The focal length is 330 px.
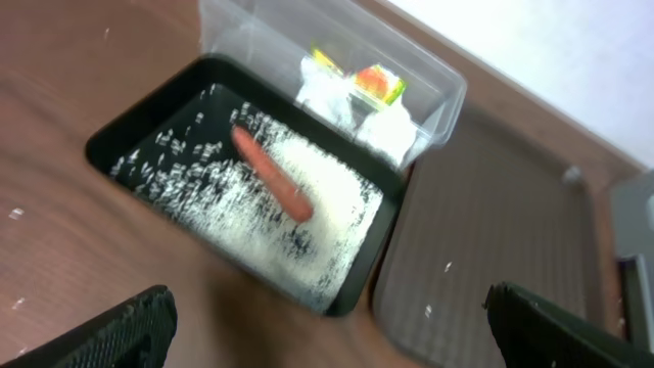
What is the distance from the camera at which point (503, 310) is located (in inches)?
3.34

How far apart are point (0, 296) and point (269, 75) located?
306 millimetres

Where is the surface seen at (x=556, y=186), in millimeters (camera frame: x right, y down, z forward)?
(369, 4, 535)

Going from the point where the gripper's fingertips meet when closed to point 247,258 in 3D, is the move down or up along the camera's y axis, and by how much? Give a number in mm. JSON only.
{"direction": "down", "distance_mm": 36}

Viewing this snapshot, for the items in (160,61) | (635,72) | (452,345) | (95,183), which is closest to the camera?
(95,183)

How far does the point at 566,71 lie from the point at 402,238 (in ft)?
1.632

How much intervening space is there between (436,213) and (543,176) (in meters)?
0.244

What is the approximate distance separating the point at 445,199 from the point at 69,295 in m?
0.404

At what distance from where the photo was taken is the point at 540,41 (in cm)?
58.8

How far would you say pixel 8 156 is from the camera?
0.952 feet

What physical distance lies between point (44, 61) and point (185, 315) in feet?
0.999

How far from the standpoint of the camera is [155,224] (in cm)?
30.3

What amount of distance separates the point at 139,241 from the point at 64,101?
0.559 ft

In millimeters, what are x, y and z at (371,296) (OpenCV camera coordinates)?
(43, 115, 340)

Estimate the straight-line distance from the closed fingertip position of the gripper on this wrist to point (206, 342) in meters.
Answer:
0.227

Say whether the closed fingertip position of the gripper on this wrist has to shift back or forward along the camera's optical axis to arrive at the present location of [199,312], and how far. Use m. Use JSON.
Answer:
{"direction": "forward", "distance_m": 0.187}

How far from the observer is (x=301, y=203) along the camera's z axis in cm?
33.6

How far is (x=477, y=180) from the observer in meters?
0.477

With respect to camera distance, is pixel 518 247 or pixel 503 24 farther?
pixel 503 24

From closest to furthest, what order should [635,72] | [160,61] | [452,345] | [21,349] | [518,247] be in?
[21,349] → [452,345] → [160,61] → [518,247] → [635,72]

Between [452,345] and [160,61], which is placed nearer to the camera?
[452,345]

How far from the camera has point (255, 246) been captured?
12.67 inches

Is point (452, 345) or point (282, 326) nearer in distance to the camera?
point (282, 326)

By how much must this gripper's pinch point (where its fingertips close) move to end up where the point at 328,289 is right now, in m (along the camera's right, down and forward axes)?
(0.000, 0.070, 0.232)

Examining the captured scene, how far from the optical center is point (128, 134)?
0.323 metres

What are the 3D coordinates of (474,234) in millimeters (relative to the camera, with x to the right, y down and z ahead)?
(186, 64, 425)

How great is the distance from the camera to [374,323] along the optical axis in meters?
0.328
